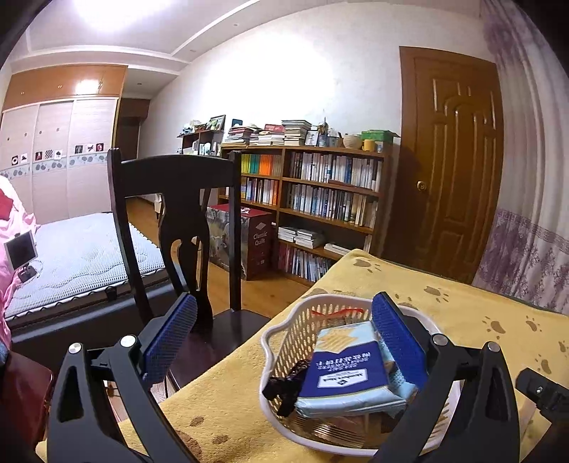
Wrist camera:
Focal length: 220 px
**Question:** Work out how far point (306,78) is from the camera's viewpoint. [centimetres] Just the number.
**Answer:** 166

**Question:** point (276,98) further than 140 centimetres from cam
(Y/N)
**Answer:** Y

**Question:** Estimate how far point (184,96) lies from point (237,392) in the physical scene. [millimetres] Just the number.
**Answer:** 4030

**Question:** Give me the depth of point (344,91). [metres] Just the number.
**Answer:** 1.49

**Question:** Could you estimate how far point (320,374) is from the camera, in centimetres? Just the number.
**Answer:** 12

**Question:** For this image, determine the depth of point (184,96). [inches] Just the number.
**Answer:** 114

